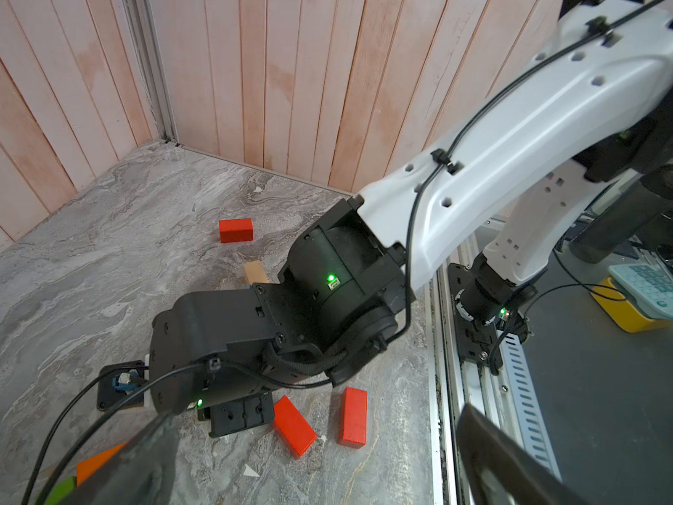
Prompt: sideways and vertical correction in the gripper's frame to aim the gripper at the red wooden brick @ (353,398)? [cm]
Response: 5 to the right / 23 down

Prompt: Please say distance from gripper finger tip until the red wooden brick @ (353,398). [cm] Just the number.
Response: 30

